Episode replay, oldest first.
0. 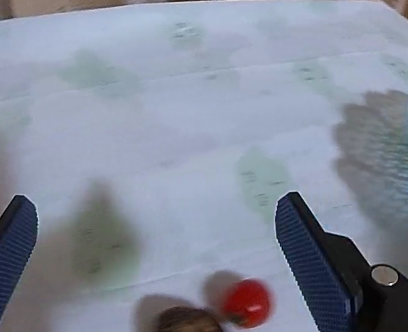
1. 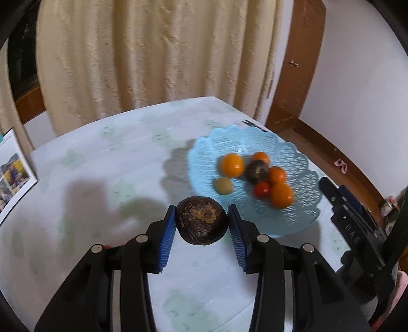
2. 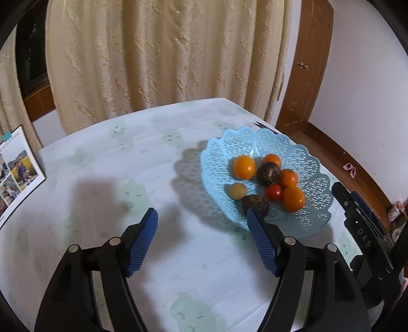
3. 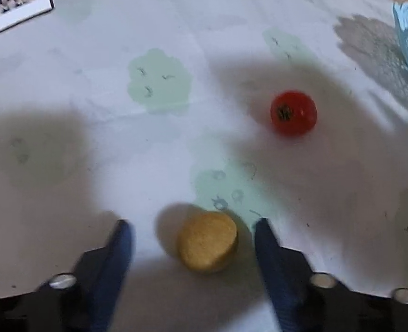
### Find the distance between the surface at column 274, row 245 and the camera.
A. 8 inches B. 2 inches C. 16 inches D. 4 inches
D. 4 inches

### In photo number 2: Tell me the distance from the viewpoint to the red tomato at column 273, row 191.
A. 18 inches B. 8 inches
B. 8 inches

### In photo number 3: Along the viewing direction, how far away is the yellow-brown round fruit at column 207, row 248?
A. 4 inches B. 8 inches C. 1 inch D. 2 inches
A. 4 inches

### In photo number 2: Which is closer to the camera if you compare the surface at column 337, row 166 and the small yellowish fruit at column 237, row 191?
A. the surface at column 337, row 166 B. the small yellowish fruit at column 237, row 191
B. the small yellowish fruit at column 237, row 191

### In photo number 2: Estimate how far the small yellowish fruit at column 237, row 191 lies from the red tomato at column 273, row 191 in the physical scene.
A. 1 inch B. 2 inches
B. 2 inches

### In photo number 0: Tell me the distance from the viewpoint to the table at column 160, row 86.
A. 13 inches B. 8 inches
A. 13 inches

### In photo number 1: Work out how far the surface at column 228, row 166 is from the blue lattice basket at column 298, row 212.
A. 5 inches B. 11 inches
A. 5 inches

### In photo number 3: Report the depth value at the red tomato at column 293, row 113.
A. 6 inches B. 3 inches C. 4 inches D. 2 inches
A. 6 inches

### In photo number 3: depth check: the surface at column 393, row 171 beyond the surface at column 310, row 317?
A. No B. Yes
B. Yes

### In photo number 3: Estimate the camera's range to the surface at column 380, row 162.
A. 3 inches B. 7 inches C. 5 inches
B. 7 inches

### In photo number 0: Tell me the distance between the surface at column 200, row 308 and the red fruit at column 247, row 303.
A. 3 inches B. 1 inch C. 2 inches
B. 1 inch

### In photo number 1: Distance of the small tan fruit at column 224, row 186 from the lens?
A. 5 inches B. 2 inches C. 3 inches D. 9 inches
D. 9 inches

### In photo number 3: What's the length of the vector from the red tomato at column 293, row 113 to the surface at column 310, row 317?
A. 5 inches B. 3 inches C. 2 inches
A. 5 inches

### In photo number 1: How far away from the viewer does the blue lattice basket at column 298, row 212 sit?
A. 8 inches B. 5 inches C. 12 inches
A. 8 inches

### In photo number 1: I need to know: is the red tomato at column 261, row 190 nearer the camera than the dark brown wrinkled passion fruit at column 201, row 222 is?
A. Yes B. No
B. No

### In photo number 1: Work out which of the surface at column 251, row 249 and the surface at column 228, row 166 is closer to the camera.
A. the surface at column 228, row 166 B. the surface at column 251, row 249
B. the surface at column 251, row 249

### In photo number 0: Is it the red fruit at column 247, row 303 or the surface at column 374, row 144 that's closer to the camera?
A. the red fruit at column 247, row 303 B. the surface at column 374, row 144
A. the red fruit at column 247, row 303

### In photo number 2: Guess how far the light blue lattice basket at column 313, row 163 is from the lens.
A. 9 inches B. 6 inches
A. 9 inches

